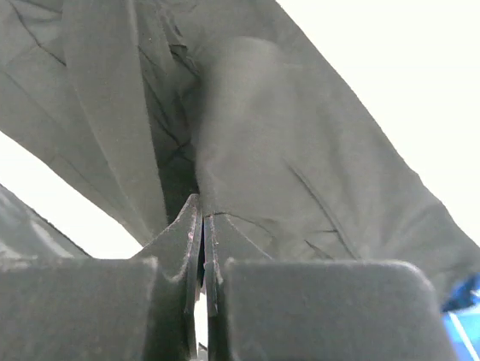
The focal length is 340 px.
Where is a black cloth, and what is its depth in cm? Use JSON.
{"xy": [149, 70], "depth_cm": 31.0}
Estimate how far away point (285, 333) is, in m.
0.031
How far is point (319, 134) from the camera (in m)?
0.337
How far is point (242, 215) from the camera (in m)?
0.346
